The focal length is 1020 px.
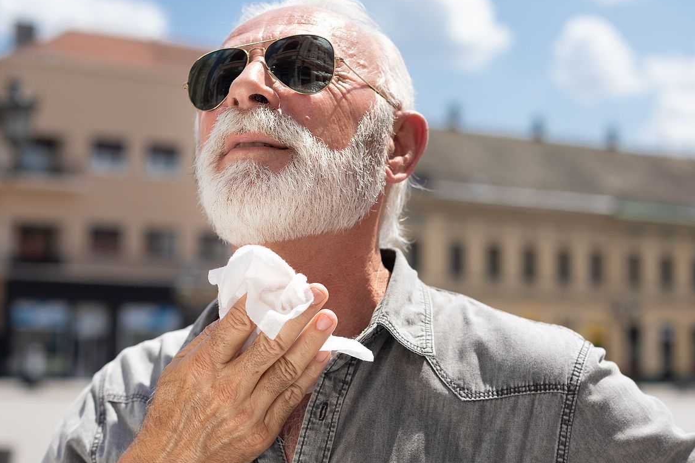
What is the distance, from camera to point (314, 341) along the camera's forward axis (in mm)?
1545

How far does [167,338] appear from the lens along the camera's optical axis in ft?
6.79

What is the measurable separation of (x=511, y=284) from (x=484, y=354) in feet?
145

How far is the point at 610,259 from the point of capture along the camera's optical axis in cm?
4731

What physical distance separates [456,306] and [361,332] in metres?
0.20

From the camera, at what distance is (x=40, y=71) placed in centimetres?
3852

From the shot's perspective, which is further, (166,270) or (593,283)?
(593,283)

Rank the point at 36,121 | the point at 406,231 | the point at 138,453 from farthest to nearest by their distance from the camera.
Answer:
1. the point at 36,121
2. the point at 406,231
3. the point at 138,453

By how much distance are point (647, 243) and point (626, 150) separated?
757 cm

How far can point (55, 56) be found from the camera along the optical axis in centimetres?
4008

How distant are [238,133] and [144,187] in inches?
1541

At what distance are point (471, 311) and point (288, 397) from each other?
0.45 meters

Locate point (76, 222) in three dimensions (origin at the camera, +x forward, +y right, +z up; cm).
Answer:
(3896, -1035, 35)

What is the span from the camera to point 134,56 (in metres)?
43.6

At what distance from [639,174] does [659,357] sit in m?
9.63

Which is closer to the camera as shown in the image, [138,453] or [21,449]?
[138,453]

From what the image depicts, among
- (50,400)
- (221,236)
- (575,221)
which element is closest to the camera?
(221,236)

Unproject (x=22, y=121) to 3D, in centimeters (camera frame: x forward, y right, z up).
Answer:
(1160, -370, 125)

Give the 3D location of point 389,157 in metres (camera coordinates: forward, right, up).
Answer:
(2.06, 0.09, 0.15)

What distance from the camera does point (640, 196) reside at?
4998cm

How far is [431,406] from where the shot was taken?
169cm

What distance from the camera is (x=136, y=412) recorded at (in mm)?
1874
